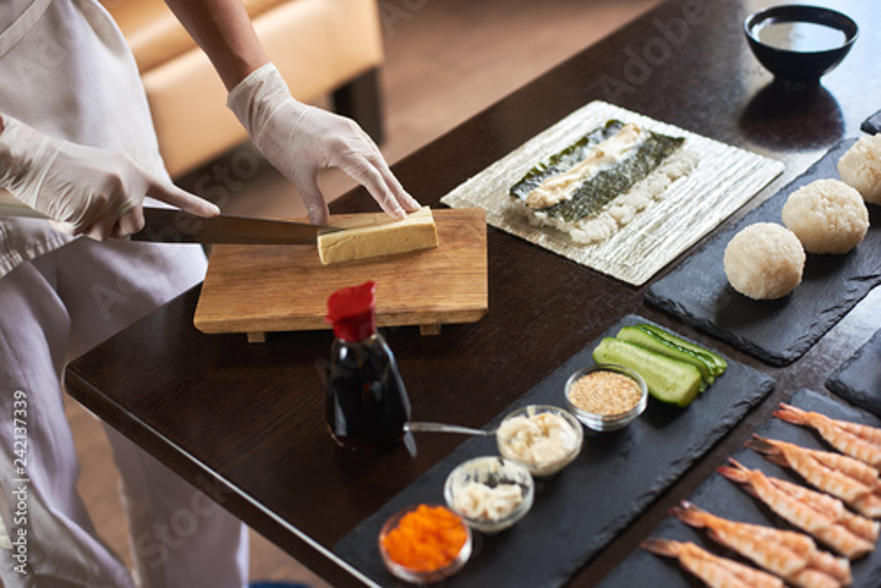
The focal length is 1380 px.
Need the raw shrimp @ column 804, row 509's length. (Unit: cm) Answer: 12.5 cm
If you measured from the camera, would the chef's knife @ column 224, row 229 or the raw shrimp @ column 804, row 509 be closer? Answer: The raw shrimp
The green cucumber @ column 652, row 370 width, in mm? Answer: 32 mm
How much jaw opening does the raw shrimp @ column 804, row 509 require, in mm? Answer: 28 mm
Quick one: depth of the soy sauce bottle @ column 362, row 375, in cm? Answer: 106.2 cm
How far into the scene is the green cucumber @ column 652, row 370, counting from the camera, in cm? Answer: 111.9 cm
